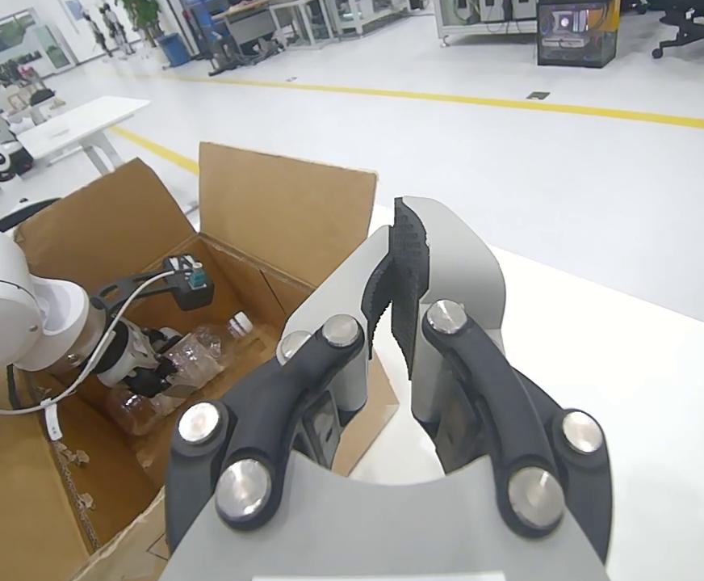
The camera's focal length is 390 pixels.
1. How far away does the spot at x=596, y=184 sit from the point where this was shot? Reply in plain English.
In camera coordinates, the spot at x=596, y=184 has a depth of 4.8 feet.
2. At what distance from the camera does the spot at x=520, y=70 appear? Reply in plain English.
Measured from the camera, the spot at x=520, y=70 is 7.9 feet away.
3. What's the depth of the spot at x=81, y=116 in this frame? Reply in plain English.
The camera sees the spot at x=81, y=116 at a depth of 6.7 feet.
